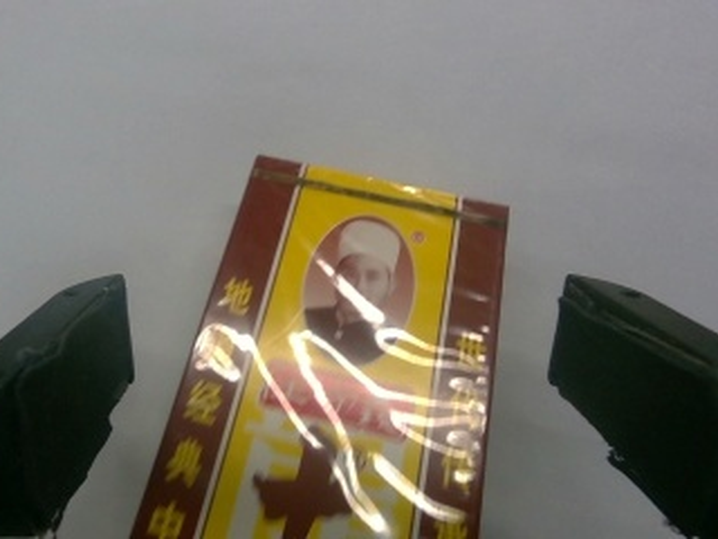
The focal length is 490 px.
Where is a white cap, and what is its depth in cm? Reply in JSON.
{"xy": [369, 239], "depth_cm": 10.3}
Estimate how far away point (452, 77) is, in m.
0.152
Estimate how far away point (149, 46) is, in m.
0.159
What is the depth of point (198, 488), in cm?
8.4
